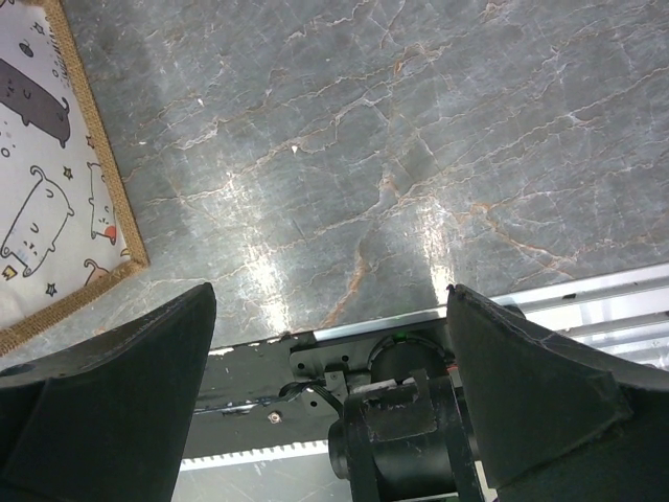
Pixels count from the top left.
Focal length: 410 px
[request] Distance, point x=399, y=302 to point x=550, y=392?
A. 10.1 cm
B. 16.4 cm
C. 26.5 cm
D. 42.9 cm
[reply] C
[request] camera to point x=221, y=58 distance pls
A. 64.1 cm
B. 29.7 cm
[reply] B
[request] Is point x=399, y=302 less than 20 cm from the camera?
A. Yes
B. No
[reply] B
